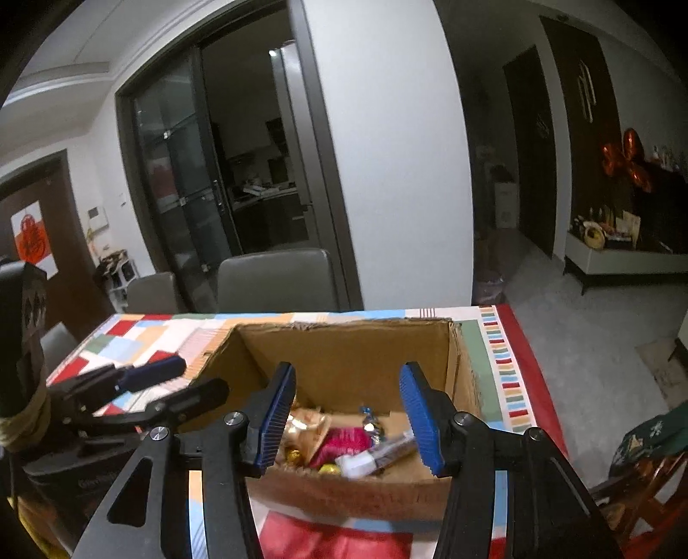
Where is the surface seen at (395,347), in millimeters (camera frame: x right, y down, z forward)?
(46, 50, 250)

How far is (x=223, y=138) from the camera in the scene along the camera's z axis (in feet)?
9.896

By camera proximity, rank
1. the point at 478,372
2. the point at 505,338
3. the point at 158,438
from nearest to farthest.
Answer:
the point at 158,438 → the point at 478,372 → the point at 505,338

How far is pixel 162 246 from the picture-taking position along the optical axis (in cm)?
168.2

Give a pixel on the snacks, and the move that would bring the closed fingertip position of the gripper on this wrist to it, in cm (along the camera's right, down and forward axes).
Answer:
(344,443), offset (-0.5, 12.8, 13.5)

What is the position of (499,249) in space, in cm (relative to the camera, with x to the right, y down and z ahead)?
(155.2, -48.4, 238.7)

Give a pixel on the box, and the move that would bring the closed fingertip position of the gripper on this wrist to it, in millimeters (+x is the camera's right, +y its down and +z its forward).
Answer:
(344, 348), offset (-5, 17, 134)

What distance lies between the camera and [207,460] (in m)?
0.056

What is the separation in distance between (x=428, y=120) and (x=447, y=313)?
0.915 m

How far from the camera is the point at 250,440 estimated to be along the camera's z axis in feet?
0.232

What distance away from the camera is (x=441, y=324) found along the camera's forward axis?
22.8 cm

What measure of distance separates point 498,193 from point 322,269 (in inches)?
119.26

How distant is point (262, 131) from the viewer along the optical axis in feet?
9.692

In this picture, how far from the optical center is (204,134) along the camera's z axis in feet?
3.871

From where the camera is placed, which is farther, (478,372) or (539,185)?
(539,185)

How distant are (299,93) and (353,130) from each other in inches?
17.15

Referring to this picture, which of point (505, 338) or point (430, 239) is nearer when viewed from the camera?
point (505, 338)

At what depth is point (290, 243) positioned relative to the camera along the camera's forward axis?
348.2 centimetres

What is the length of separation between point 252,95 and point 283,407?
3955mm
